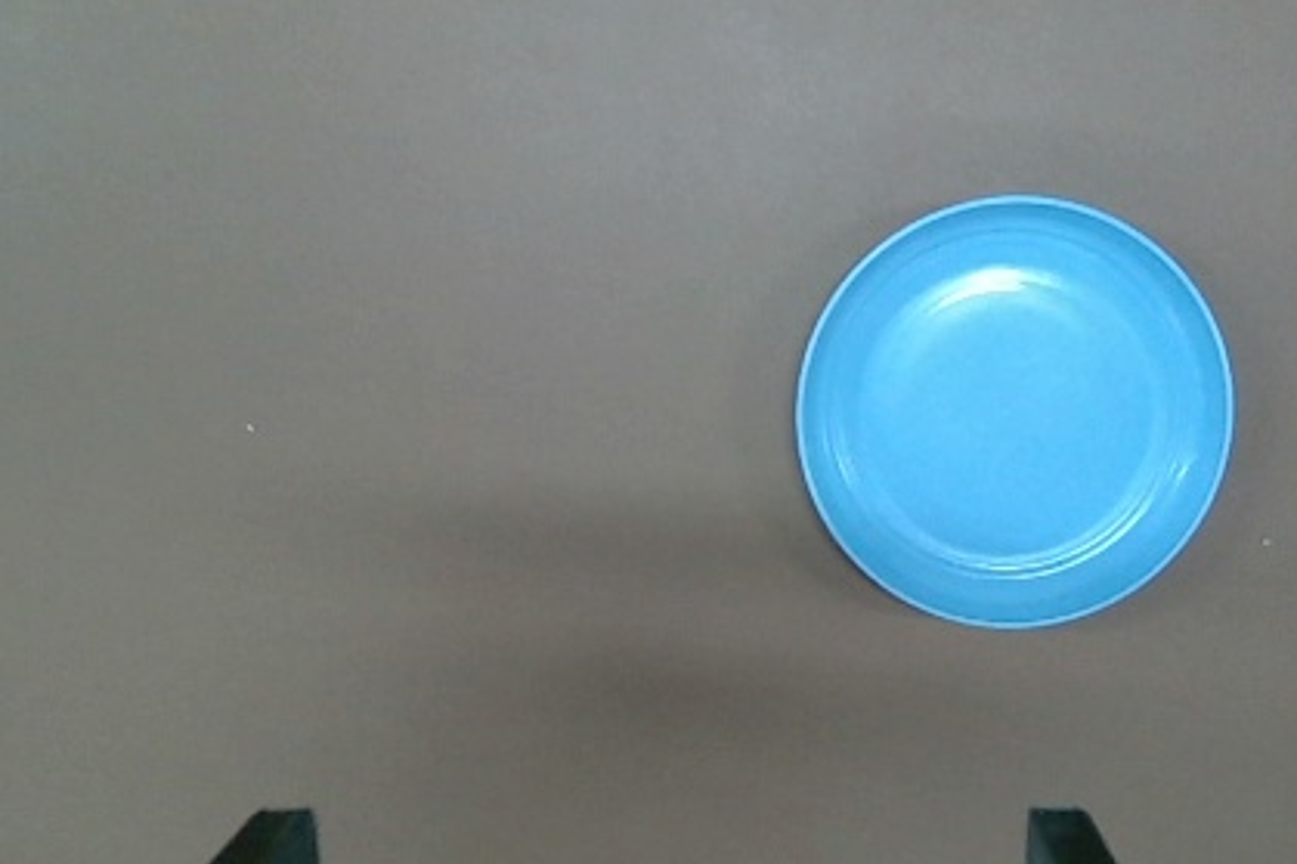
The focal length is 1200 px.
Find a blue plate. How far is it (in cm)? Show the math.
Location: (1013, 385)
Opposite edges: (819, 510), (1209, 315)
Apparent size = sqrt((1209 - 819)^2 + (510 - 315)^2) = 436 px
Actual size: about 19.6 cm
Distance = focal length * actual size / apparent size = 1200 * 19.6 / 436 = 53.9 cm
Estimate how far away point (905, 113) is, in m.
0.55
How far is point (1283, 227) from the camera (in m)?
0.56
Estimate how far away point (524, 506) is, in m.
0.57
